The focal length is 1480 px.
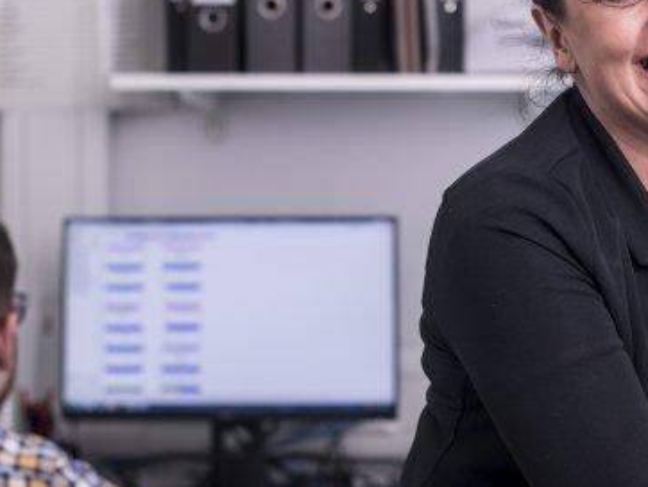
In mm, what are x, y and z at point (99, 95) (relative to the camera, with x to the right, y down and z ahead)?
(-413, -273, 2773)

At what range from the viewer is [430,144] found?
276 cm

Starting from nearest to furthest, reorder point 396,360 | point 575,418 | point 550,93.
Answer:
1. point 575,418
2. point 550,93
3. point 396,360

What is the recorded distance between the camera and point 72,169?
110 inches

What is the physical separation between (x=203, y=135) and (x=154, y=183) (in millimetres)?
130

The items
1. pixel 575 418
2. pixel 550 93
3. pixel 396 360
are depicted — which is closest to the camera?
pixel 575 418

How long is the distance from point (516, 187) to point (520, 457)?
0.21 metres

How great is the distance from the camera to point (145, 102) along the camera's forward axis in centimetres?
277

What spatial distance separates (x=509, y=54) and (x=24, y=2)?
0.90 metres

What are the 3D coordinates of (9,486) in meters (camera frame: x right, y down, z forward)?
(-0.37, 0.28, 1.77)

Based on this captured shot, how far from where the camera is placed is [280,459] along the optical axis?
2701 mm

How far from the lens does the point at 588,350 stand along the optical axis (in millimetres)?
1125

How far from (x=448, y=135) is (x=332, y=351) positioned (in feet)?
1.62

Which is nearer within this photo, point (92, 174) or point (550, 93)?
point (550, 93)

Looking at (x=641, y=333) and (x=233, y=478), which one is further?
(x=233, y=478)

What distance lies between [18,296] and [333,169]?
0.83 meters

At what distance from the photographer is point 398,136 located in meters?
2.77

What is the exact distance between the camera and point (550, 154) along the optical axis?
1.22m

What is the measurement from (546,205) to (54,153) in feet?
5.76

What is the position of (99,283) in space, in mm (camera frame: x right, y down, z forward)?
(-387, 69, 2600)

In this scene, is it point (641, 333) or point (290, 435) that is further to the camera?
point (290, 435)

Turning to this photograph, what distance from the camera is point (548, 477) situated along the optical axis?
3.68ft

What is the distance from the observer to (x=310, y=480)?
2.62 m
